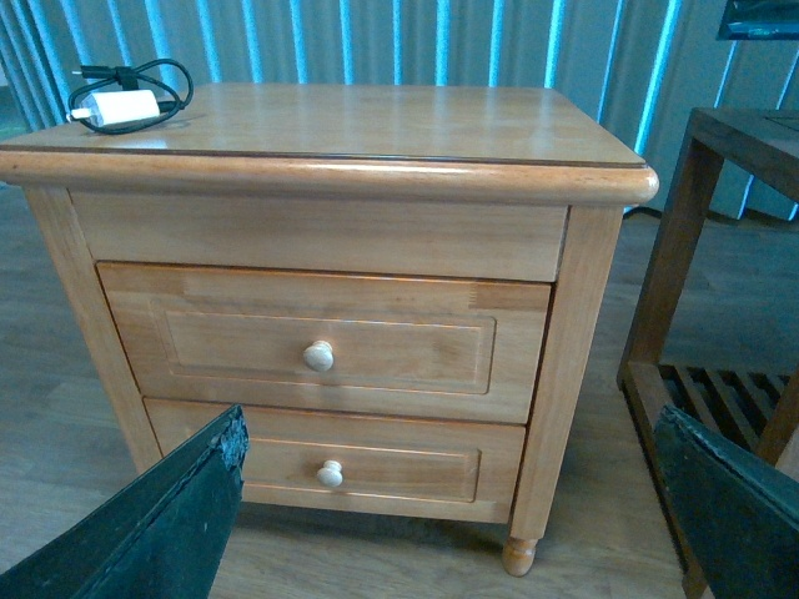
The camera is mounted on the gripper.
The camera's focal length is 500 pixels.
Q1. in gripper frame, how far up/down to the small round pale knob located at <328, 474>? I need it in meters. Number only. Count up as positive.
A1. -0.333

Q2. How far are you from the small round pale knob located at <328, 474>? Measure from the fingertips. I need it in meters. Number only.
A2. 0.439

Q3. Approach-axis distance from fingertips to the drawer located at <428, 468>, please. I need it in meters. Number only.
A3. 0.281

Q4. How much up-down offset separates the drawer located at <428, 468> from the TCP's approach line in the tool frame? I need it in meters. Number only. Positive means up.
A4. -0.329

